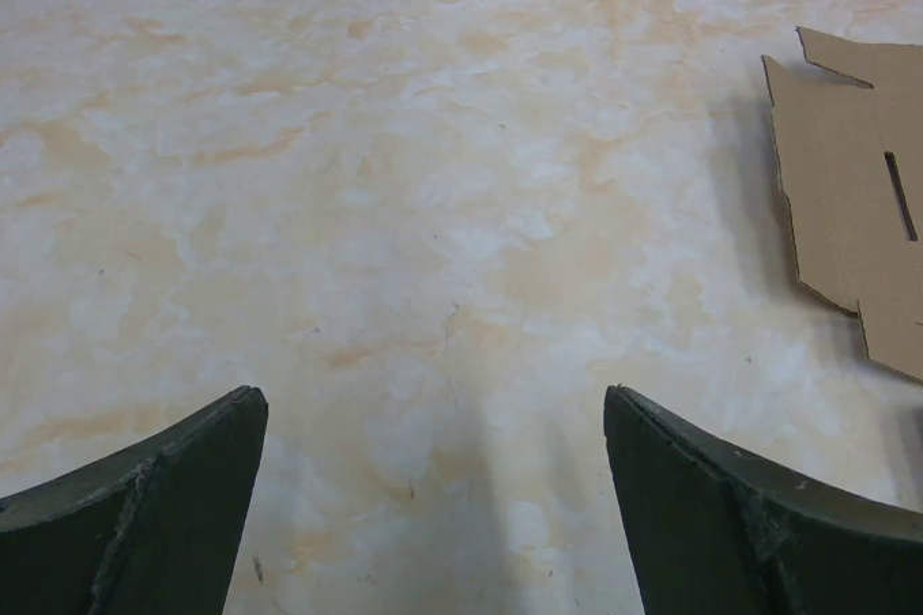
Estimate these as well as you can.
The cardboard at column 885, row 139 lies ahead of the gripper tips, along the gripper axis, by 6.3 inches.
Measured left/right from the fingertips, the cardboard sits 8.3 inches to the right.
